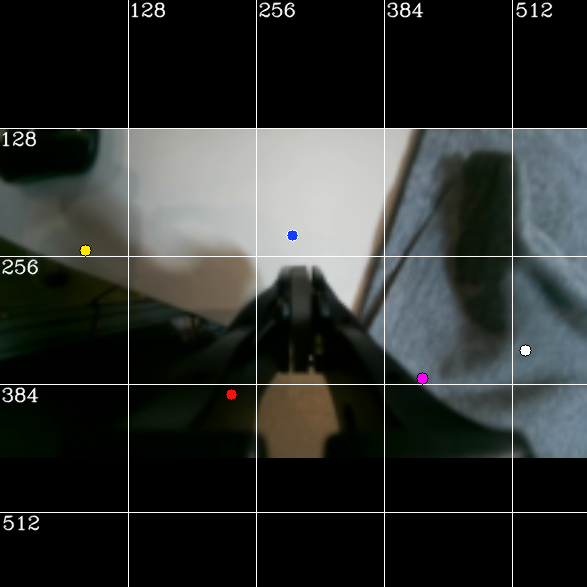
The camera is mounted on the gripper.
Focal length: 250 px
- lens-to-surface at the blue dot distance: 0.162 meters
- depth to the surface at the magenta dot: 0.147 meters
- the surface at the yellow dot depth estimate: 0.195 meters
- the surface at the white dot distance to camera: 0.139 meters
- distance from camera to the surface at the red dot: 0.067 meters
